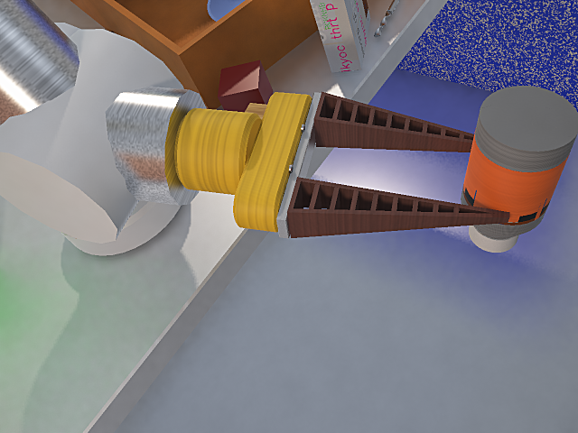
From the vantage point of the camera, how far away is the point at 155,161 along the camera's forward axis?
13.36 inches

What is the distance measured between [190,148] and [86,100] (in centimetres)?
6.7

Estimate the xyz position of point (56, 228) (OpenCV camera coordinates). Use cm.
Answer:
(-15.9, 0.8, 40.1)

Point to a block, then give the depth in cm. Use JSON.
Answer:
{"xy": [244, 87], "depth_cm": 53.5}

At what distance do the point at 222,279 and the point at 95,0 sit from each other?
0.391 m

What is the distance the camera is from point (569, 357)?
99.7cm

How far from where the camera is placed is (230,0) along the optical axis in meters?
0.680

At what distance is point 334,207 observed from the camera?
1.044 ft

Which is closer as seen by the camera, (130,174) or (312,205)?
(312,205)

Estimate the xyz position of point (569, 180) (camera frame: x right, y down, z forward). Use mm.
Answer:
(572, -73, 1193)

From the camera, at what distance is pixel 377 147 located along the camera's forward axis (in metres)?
0.367

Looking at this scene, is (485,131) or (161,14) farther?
(161,14)

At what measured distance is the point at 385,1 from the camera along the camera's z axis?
2.007 ft

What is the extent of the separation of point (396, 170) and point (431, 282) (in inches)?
11.97

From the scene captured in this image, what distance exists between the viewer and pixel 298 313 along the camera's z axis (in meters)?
1.199

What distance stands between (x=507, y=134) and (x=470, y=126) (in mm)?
1121

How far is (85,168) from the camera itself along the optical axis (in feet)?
1.087

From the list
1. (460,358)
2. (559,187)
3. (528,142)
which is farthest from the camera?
(559,187)
